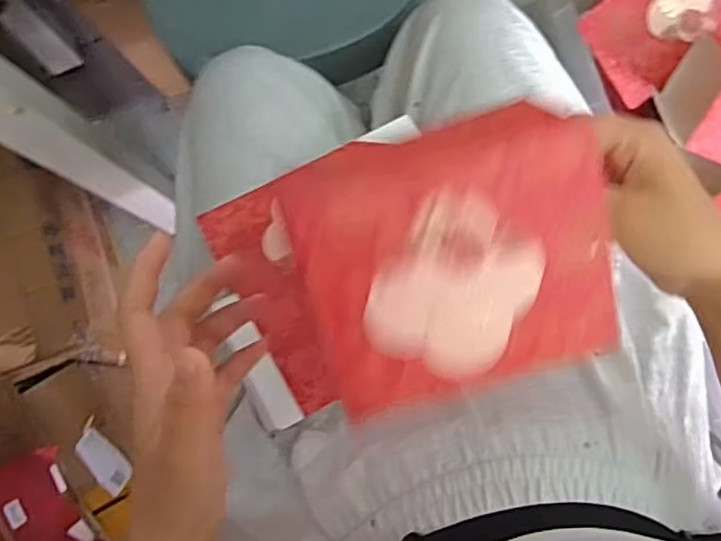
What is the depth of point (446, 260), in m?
0.27
